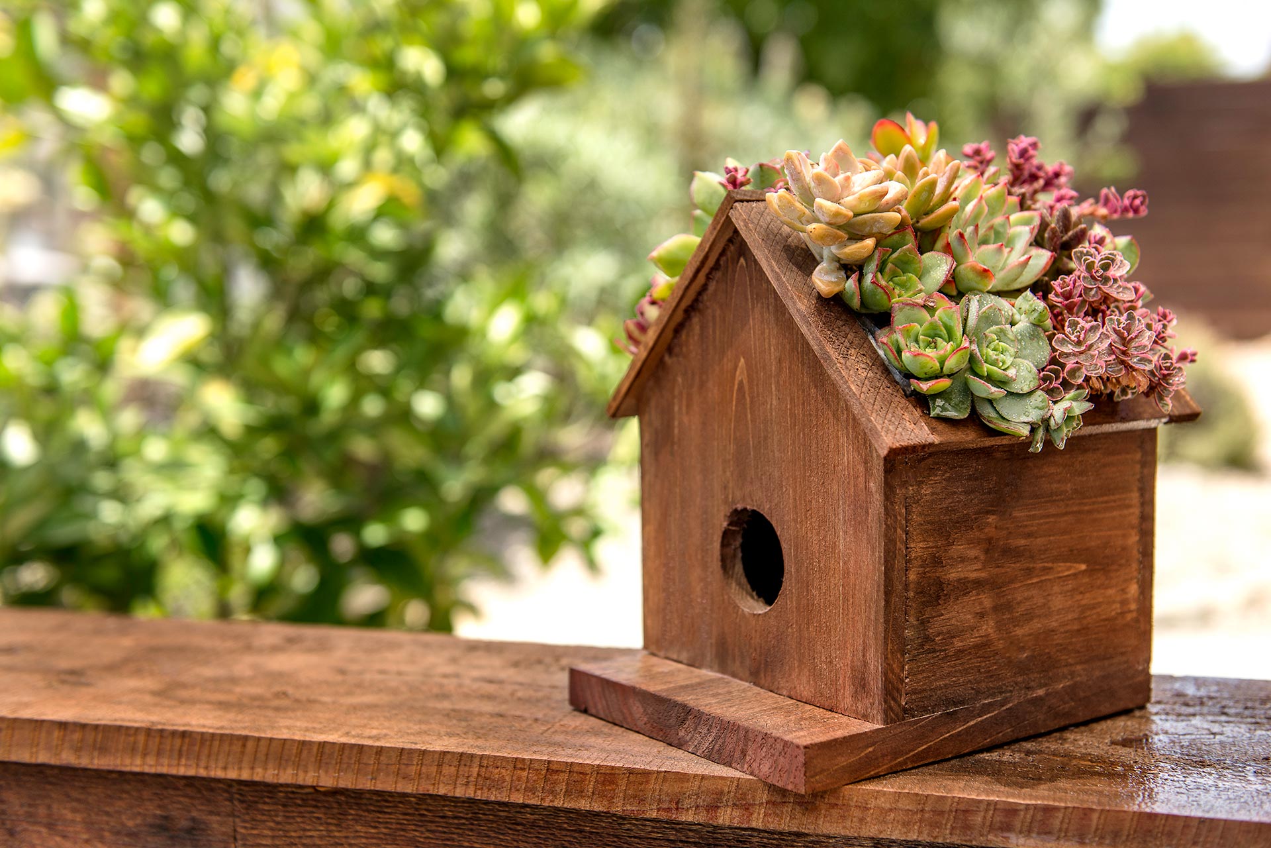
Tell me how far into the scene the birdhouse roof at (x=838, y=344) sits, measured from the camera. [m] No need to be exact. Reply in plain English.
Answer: The depth of the birdhouse roof at (x=838, y=344) is 0.61 metres.
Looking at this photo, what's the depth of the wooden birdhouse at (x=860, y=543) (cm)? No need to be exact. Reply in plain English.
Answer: The wooden birdhouse at (x=860, y=543) sits 61 centimetres from the camera.
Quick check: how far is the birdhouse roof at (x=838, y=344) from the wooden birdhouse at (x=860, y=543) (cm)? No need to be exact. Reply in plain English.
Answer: The real-world distance between the birdhouse roof at (x=838, y=344) and the wooden birdhouse at (x=860, y=543) is approximately 8 centimetres.
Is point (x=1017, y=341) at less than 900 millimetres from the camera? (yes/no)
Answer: yes
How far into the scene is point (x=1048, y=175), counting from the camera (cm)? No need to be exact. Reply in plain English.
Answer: Relative to the camera, point (x=1048, y=175) sits at a depth of 69 centimetres.
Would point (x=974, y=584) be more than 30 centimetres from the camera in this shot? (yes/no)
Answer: yes
